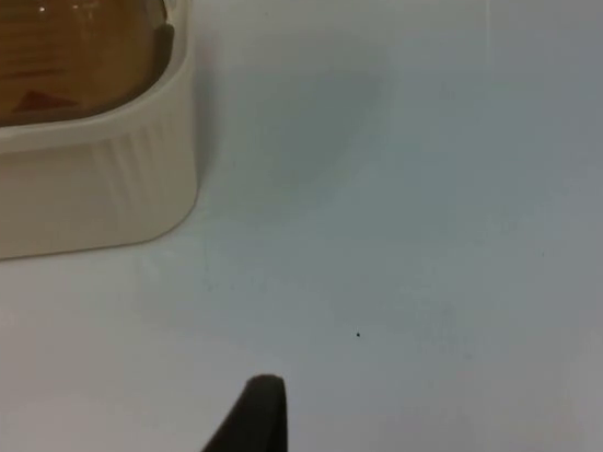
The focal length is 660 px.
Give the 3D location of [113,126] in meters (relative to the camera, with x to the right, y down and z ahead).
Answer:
(-0.110, -0.058, 0.396)

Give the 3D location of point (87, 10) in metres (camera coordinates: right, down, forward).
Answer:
(-0.123, -0.123, 0.391)

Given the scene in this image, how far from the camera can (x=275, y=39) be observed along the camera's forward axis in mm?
673

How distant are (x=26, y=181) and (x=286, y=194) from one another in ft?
0.625

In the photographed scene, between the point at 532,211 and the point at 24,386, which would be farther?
the point at 532,211

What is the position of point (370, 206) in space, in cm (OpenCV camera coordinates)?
(5.3, -1.5, 51.5)

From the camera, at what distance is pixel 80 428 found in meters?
0.405

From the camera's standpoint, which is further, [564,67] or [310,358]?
[564,67]

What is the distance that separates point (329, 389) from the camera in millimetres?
413

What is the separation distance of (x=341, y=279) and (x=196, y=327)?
106 mm

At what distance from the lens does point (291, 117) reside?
1.938ft

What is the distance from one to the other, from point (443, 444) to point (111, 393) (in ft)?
0.673

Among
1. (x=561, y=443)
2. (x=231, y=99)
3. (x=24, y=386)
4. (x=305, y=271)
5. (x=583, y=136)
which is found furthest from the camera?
(x=231, y=99)

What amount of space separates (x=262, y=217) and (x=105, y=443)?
0.198 metres

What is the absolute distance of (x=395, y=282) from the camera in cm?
46.5

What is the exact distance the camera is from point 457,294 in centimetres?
45.5

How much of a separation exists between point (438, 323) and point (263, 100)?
0.276 metres

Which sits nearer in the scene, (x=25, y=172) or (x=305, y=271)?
(x=25, y=172)

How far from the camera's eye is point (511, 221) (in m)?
0.498

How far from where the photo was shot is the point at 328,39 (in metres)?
0.669

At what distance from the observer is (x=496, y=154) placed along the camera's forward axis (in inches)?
21.53

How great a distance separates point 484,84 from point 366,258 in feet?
0.762

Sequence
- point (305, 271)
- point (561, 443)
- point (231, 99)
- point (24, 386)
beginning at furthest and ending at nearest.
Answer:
point (231, 99)
point (305, 271)
point (24, 386)
point (561, 443)
